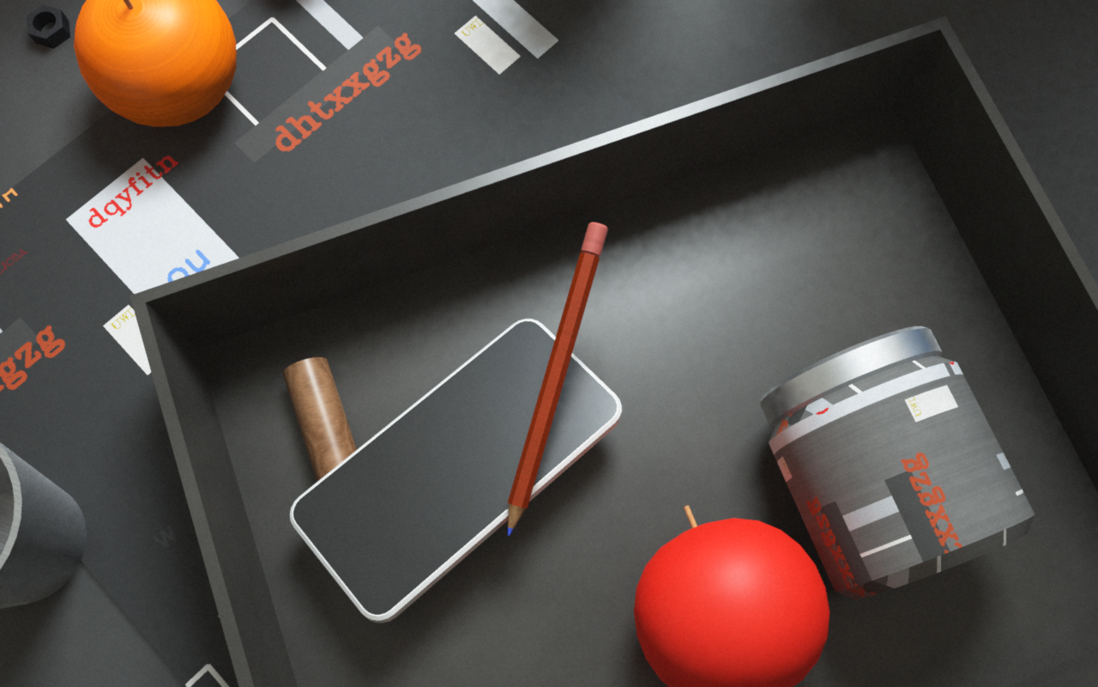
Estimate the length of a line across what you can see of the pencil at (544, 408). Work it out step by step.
Real size ≈ 14.3 cm
Opposite edges: (508, 534), (599, 223)
Size in pixels = sqrt((599 - 508)^2 + (534 - 223)^2) = 324 px
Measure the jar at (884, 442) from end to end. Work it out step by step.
Real size ≈ 9.6 cm
Opposite edges: (843, 349), (942, 570)
Size in pixels = sqrt((942 - 843)^2 + (570 - 349)^2) = 242 px
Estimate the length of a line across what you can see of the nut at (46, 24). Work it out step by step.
Real size ≈ 2.4 cm
Opposite edges: (36, 9), (60, 44)
Size in pixels = sqrt((60 - 36)^2 + (44 - 9)^2) = 42 px
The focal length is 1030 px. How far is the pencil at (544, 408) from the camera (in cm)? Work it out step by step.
Distance from the camera = focal length * real size / size in pixels = 1030 * 14.3 / 324 = 45.5 cm
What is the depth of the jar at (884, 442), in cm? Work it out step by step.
Distance from the camera = focal length * real size / size in pixels = 1030 * 9.6 / 242 = 40.9 cm
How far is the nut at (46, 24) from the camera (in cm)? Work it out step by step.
Distance from the camera = focal length * real size / size in pixels = 1030 * 2.4 / 42 = 58.9 cm
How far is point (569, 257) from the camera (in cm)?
53.6
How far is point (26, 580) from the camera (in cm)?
43.8
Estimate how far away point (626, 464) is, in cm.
50.5
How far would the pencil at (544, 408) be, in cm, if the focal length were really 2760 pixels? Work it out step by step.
Distance from the camera = focal length * real size / size in pixels = 2760 * 14.3 / 324 = 121.8 cm
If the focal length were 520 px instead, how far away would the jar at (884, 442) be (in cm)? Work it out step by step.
Distance from the camera = focal length * real size / size in pixels = 520 * 9.6 / 242 = 20.6 cm
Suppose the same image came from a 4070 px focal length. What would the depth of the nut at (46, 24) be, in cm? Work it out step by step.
Distance from the camera = focal length * real size / size in pixels = 4070 * 2.4 / 42 = 232.6 cm
